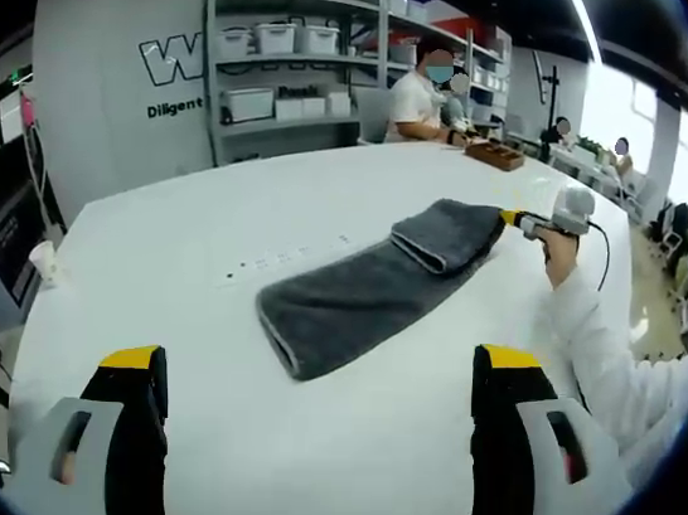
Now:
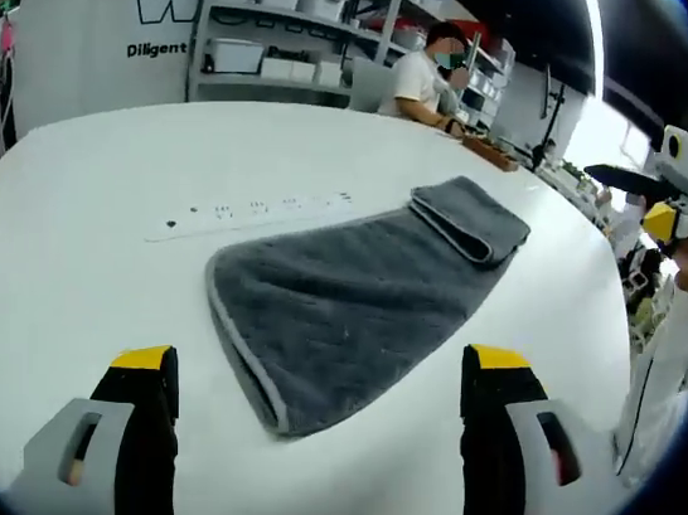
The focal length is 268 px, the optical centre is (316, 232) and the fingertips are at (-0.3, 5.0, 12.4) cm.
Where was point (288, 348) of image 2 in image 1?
[302, 337]
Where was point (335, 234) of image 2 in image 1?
[333, 269]
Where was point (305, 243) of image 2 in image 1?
[313, 277]
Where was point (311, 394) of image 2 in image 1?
[314, 358]
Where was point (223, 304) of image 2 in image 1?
[267, 318]
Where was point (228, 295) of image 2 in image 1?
[269, 313]
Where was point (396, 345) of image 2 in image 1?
[366, 332]
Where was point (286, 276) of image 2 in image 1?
[301, 299]
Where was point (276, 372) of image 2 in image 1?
[295, 348]
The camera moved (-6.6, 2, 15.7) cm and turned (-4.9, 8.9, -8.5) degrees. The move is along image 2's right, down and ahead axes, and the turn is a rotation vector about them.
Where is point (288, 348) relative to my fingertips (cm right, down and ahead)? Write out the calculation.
Same point in image 1: (302, 337)
Lens distortion: small
With the camera's turn undone = (302, 337) rotated by (4.9, -8.9, 8.5) degrees = (247, 307)
Disparity in x = 247 - 288 = -41 px
Pixels from centre = 247 - 316 = -69 px
Depth = (focal length * move right - pixels from centre * move ahead) / disparity = (268 * (-6.6) - (-69) * 15.7) / (-41) = (-1768.8 - (-1083.3)) / (-41) = -685.5 / (-41) = 16.7 cm
Right of the camera: about -1.9 cm
Down from the camera: about 7.8 cm
From the fingertips = (right, down, depth) - fingertips = (-1.9, 7.8, 16.7) - (-0.3, 5.0, 12.4) = (-1.6, 2.8, 4.3) cm
Is that point where the fingertips would close? no
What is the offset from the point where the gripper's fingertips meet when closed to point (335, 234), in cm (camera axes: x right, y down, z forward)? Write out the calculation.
Same point in image 1: (333, 269)
Lens distortion: small
With the camera's turn undone = (333, 269) rotated by (4.9, -8.9, 8.5) degrees = (287, 245)
Disparity in x = 287 - 335 = -48 px
Pixels from centre = 287 - 316 = -29 px
Depth = (focal length * move right - pixels from centre * move ahead) / disparity = (268 * (-6.6) - (-29) * 15.7) / (-48) = (-1768.8 - (-455.3)) / (-48) = -1313.5 / (-48) = 27.4 cm
Right of the camera = (x - centre x) * depth / focal length = (335 - 316) * 27.4 / 268 = 1.9 cm
Down from the camera = (y - centre y) * depth / focal length = (234 - 232) * 27.4 / 268 = 0.2 cm
From the fingertips = (right, down, depth) - fingertips = (1.9, 0.2, 27.4) - (-0.3, 5.0, 12.4) = (2.2, -4.8, 15.0) cm
Is that point where the fingertips would close? no
